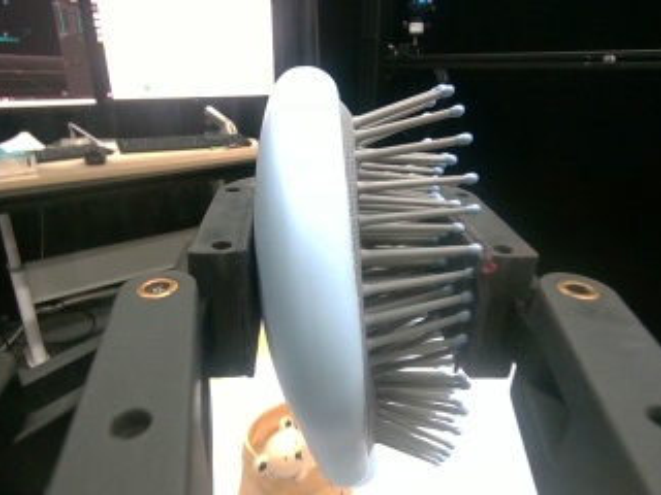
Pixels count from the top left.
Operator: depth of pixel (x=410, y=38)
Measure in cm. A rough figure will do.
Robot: around 142 centimetres
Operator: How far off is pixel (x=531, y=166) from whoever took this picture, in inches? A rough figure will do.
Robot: around 49 inches
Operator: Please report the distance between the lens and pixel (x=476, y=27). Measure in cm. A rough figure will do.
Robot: around 128 centimetres
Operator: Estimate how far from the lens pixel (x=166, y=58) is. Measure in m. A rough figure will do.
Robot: around 1.51 metres
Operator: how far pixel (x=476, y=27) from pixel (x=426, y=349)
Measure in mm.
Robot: around 1408 millimetres
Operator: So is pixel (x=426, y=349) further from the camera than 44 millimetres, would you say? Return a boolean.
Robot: true
